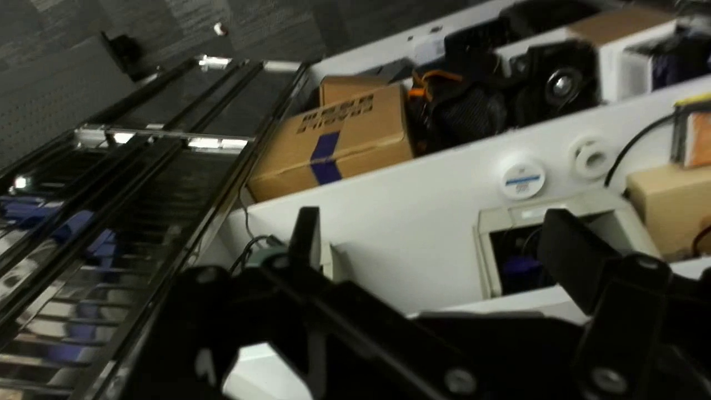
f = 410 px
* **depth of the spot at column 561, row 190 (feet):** 2.2
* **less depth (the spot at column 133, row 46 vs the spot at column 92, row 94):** spot at column 92, row 94
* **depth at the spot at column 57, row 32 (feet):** 5.2
